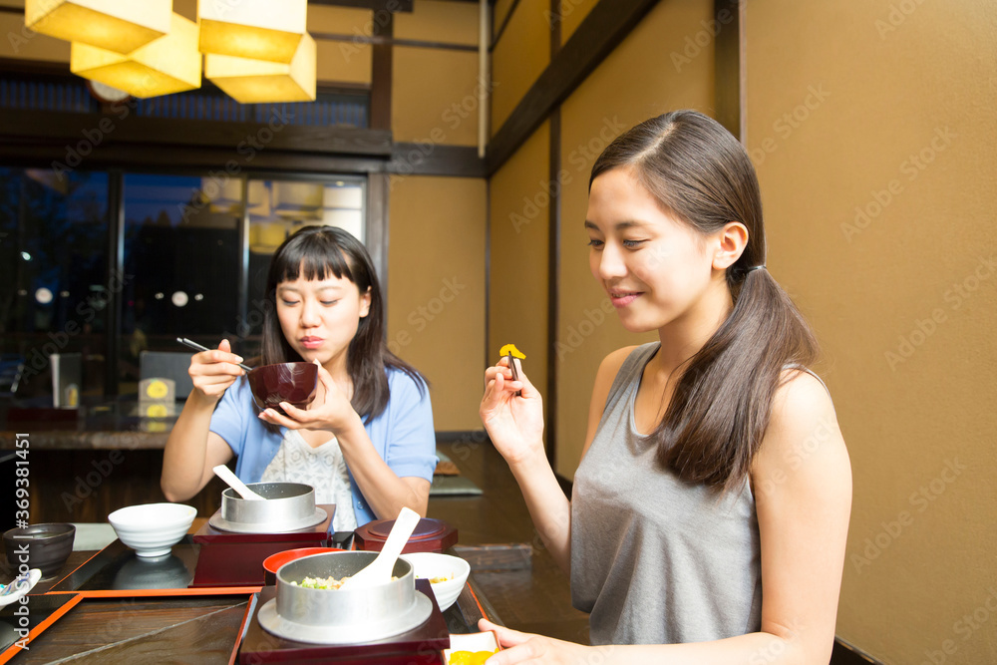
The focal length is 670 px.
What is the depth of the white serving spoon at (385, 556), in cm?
82.0
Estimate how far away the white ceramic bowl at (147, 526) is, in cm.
119.4
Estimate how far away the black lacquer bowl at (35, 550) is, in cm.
112.6
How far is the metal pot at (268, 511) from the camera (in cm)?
112.8
